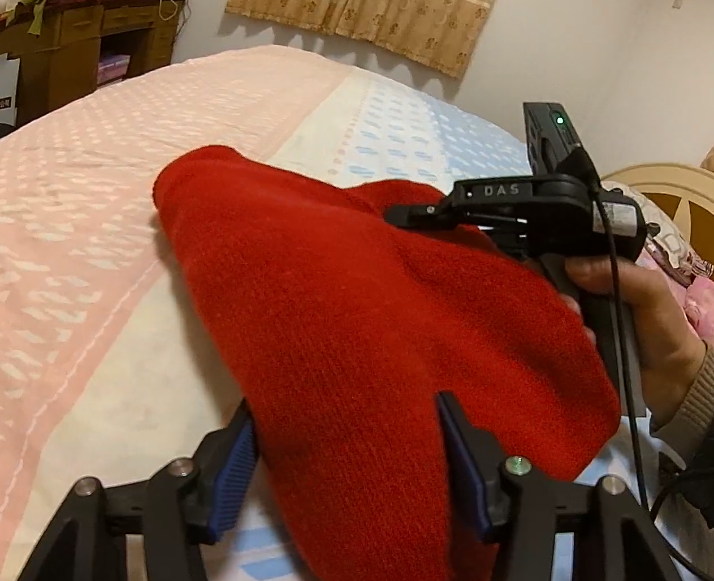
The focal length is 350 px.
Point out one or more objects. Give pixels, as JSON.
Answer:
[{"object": "bed", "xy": [45, 241]}]

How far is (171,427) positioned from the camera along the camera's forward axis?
0.126m

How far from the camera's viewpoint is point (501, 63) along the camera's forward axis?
170.1 centimetres

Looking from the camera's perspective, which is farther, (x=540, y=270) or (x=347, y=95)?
(x=347, y=95)

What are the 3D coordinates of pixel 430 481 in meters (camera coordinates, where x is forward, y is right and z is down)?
(0.085, 0.021, 0.053)

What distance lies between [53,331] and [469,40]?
7.479ft

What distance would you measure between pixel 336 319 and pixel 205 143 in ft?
1.049

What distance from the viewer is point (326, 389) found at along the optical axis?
95 mm

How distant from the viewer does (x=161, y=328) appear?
15.9 centimetres

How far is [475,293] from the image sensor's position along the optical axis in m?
0.148

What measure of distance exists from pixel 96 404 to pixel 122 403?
0.51 inches

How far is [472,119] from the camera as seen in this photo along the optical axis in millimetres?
1110

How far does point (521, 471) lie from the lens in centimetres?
7.0

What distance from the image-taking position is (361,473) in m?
0.086

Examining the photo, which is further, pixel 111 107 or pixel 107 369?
pixel 111 107

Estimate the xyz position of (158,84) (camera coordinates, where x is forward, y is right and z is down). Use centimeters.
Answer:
(44.1, -33.1, -35.9)

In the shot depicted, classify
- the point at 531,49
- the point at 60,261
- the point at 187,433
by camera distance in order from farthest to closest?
1. the point at 531,49
2. the point at 60,261
3. the point at 187,433

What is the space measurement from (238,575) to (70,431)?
9.3cm
